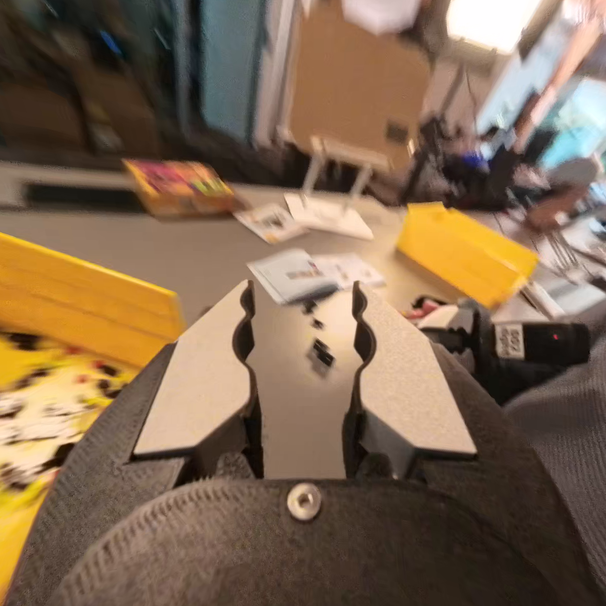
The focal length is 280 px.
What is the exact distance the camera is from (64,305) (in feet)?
0.852

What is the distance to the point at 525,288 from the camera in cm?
82.9

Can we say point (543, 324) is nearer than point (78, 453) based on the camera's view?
No

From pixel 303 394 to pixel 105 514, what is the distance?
0.279 m

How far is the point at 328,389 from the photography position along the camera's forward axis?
333 millimetres

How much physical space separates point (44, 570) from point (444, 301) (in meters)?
0.638

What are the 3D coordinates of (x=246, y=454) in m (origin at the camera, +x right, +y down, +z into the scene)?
(-0.051, 0.139, 0.249)

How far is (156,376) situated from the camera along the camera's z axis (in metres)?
0.080

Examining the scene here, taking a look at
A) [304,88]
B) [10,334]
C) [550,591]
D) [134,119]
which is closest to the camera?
[550,591]

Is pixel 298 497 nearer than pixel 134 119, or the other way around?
pixel 298 497

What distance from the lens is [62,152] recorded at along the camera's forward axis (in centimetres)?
225.8

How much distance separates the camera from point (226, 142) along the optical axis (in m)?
3.905

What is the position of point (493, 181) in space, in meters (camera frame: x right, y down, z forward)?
(1.467, -0.927, 2.153)

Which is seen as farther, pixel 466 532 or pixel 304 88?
pixel 304 88

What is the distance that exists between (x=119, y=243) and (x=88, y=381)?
9.99 inches

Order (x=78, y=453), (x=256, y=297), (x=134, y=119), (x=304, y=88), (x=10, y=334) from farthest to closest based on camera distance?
(x=134, y=119), (x=304, y=88), (x=256, y=297), (x=10, y=334), (x=78, y=453)

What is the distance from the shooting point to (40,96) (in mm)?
2029

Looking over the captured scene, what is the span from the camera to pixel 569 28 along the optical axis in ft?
14.553

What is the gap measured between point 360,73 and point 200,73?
480.4cm

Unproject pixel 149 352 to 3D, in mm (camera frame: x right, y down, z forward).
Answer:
(-149, 50, 273)

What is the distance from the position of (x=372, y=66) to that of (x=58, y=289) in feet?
2.305

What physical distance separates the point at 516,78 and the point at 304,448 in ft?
23.643

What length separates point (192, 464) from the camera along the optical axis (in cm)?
6.0
